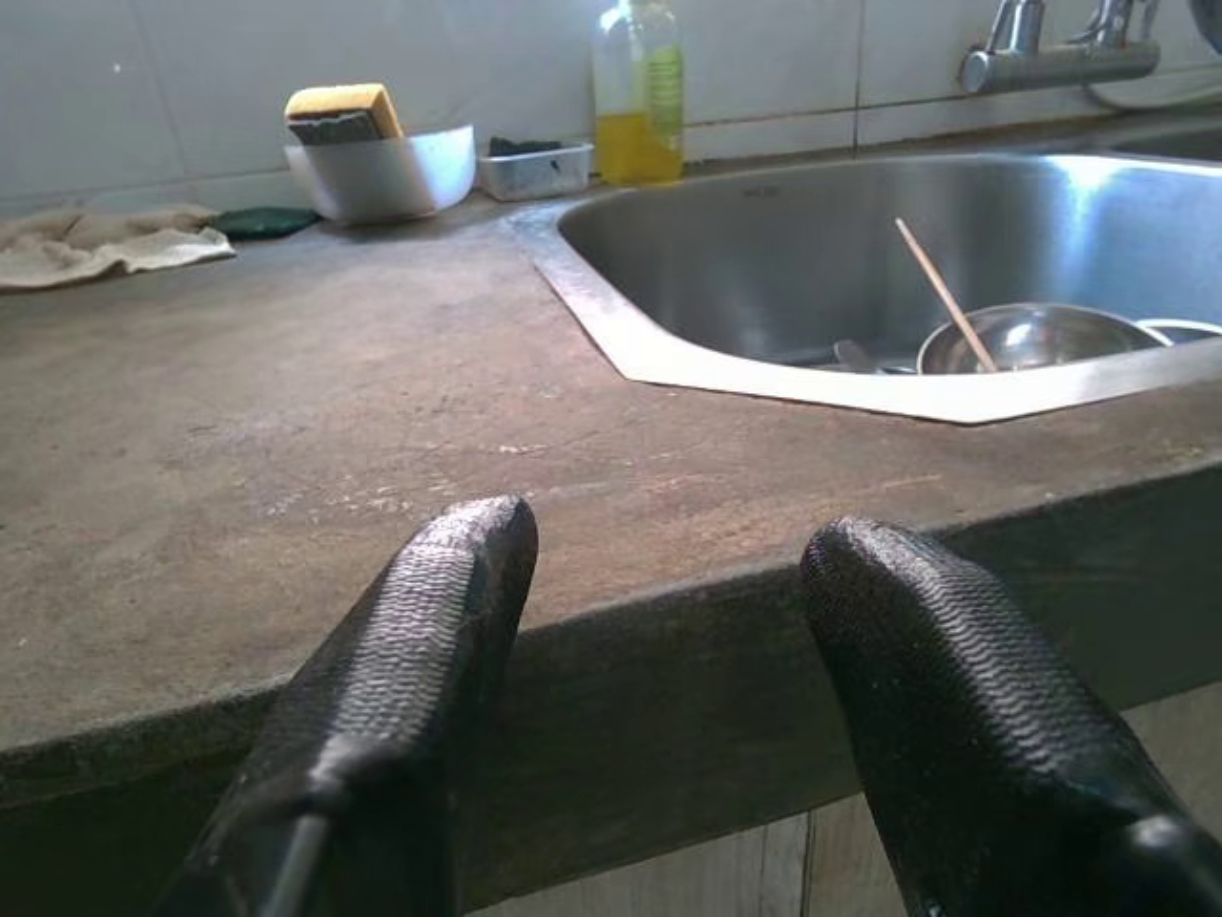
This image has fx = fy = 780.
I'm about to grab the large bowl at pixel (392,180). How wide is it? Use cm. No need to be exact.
roughly 5 centimetres

